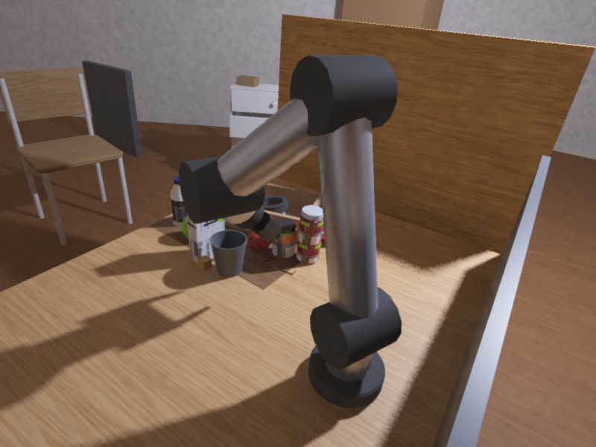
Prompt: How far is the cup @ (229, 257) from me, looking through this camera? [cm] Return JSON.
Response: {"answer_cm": 93.6}

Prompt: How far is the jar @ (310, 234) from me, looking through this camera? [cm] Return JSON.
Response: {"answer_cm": 100.1}

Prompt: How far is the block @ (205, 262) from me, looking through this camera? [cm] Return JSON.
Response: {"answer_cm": 98.8}

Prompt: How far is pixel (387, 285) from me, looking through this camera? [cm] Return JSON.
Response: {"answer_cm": 100.0}

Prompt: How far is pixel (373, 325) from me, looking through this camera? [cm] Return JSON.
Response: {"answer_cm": 63.6}

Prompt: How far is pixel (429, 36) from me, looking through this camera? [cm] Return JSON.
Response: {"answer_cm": 114.8}

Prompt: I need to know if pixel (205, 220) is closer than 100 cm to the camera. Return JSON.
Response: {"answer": true}

